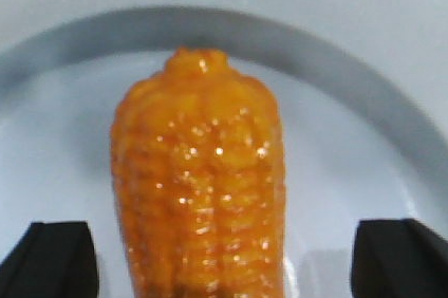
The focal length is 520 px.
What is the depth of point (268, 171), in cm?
11.6
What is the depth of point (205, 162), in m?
0.111
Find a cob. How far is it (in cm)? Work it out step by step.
Pixel: (201, 229)
Opposite edges: (119, 217), (284, 217)
Span in the image = 284 - 119 = 165 px
True span ≈ 3.9 cm
Distance from the camera = focal length · true span / span in the image = 520 · 3.9 / 165 = 12.3 cm
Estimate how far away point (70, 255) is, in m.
0.098
